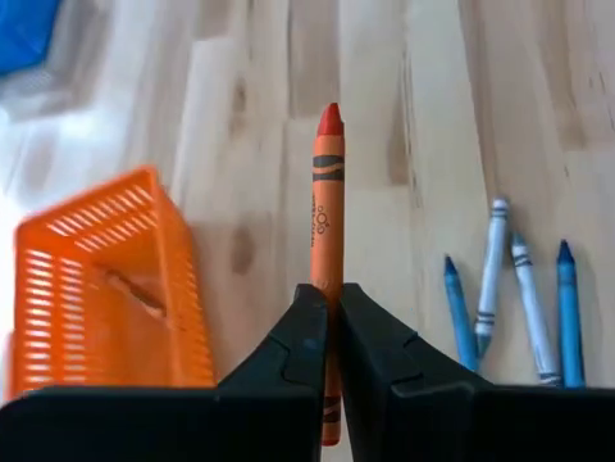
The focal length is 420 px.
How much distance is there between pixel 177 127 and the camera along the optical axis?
1.109 ft

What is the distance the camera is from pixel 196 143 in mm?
327

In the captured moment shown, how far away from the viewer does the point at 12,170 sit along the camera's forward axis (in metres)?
0.376

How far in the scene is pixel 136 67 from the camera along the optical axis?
0.378m

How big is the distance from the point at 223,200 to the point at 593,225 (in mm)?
229

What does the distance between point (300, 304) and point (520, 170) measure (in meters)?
0.214

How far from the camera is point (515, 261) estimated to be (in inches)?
9.09

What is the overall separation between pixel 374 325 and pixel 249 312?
19.5cm

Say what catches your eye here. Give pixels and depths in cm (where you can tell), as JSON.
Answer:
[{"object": "orange crayon", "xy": [326, 205], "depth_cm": 9.8}, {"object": "orange mesh basket", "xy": [104, 302]}]

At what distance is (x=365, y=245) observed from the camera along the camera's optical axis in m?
0.261

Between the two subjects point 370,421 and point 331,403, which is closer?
point 370,421

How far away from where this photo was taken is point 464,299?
0.769ft

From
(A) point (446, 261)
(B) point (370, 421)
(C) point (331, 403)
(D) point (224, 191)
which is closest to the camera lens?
(B) point (370, 421)

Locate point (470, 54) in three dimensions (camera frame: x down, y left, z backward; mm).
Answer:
(-121, -112, -289)

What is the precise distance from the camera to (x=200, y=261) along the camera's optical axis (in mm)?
288

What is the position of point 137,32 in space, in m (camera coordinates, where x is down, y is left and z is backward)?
(-0.192, 0.165, -0.396)

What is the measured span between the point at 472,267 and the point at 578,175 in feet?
0.266

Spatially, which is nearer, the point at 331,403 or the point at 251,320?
the point at 331,403
